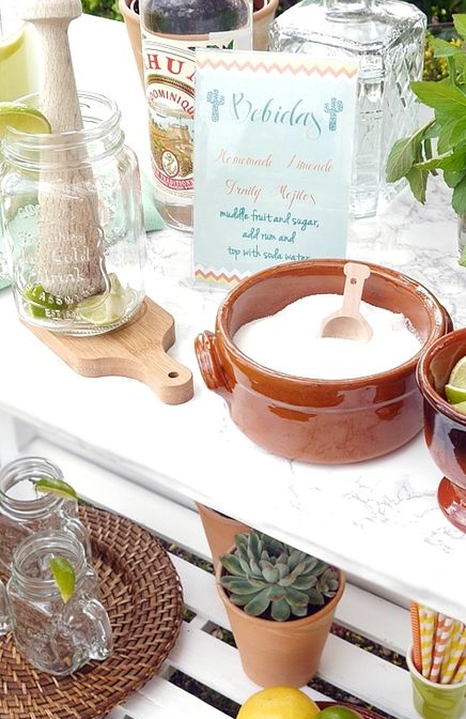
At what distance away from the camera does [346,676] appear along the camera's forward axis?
121 centimetres

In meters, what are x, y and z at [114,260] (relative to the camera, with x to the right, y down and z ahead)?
(-0.10, -0.08, 0.88)

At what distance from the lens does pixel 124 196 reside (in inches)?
34.0

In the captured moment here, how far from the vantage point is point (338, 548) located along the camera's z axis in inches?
27.1

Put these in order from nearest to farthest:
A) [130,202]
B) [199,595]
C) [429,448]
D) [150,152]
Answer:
1. [429,448]
2. [130,202]
3. [150,152]
4. [199,595]

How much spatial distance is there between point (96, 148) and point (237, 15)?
8.2 inches

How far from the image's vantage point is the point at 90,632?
1.15 m

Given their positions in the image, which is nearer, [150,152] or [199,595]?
[150,152]

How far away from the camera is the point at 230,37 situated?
91 cm

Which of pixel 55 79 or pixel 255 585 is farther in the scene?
pixel 255 585

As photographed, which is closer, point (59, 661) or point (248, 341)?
point (248, 341)

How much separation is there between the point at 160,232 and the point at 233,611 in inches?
15.9

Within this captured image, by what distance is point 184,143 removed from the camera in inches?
37.2

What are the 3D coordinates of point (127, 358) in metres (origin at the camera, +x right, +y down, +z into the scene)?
(-0.08, 0.00, 0.83)

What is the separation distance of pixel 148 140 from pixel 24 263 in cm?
29

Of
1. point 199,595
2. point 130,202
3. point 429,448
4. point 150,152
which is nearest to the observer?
point 429,448

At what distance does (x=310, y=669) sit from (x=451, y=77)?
0.68 meters

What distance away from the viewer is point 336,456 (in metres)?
0.75

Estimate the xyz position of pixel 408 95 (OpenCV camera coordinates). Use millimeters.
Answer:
(177, -265, 1042)

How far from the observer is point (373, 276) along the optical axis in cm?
80

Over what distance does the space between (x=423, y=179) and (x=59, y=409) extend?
35 centimetres

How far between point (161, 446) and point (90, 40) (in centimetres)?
75

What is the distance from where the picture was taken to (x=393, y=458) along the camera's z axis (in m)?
0.77
